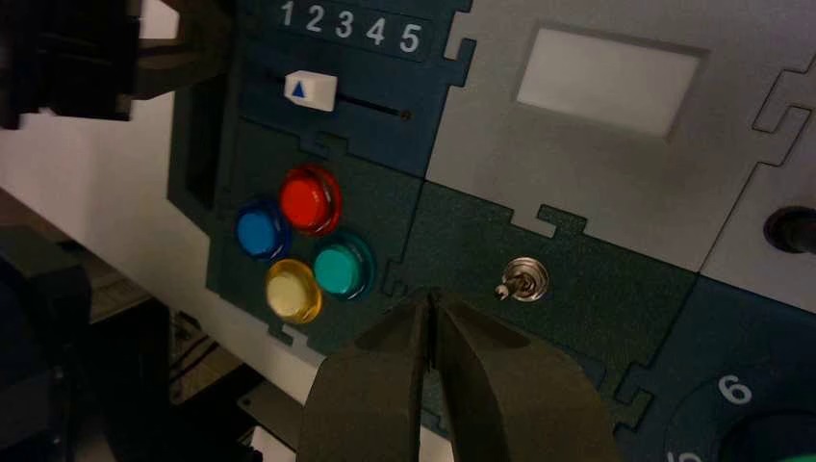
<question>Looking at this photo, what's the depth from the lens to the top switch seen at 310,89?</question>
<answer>Looks like 6.4 in.</answer>
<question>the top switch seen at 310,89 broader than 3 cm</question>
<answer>No.</answer>
